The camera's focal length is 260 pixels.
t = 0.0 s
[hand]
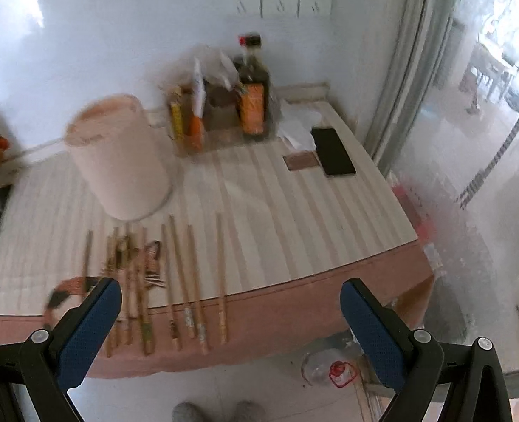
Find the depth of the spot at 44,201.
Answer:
19.2 in.
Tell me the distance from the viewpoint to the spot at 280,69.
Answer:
24.1 in.
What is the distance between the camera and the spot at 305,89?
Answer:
26.6 in.
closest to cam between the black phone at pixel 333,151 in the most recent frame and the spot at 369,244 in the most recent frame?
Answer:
The spot at 369,244 in the most recent frame.
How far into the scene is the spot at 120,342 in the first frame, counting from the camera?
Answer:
13.5 in.
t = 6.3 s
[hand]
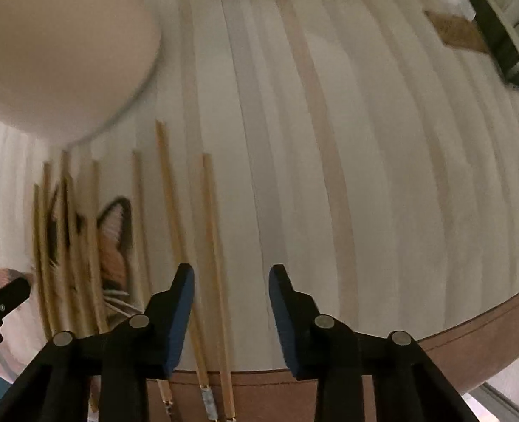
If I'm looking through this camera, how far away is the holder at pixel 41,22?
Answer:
2.7 in.
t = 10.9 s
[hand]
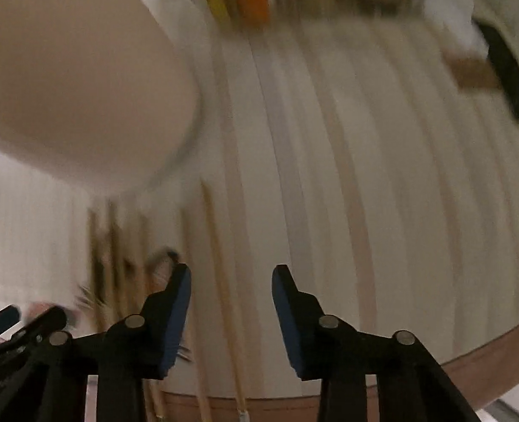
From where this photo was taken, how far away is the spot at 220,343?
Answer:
7.1 in.
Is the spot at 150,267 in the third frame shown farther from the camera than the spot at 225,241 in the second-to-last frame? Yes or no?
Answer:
Yes.
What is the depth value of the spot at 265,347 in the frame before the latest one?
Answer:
6.2 in.
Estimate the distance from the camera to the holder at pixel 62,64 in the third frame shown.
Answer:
3.2 in.
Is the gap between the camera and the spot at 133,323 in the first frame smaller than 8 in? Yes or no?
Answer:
No.
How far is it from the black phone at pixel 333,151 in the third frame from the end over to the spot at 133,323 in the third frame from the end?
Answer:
21.3 in.
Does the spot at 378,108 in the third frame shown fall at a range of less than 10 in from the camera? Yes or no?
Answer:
Yes.
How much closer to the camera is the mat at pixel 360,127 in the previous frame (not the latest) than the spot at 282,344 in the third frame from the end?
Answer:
9.9 in.
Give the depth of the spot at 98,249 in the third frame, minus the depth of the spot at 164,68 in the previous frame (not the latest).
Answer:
1.4 in.
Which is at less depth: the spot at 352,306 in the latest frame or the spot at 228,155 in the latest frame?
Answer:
The spot at 352,306 in the latest frame.
